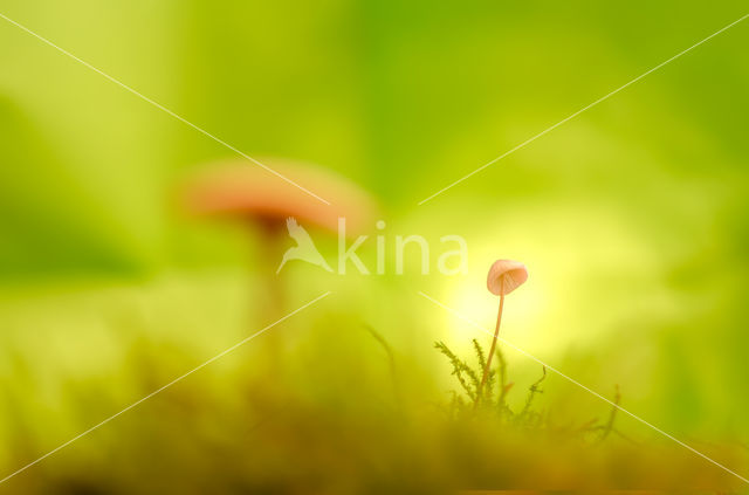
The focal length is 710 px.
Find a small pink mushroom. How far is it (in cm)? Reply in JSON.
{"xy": [501, 288], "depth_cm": 11.3}
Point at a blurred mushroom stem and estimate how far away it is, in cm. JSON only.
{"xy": [270, 283], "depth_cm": 14.2}
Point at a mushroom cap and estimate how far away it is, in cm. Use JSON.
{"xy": [279, 193], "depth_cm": 14.4}
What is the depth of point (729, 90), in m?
0.157
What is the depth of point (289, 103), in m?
0.160
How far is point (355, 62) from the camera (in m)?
0.161
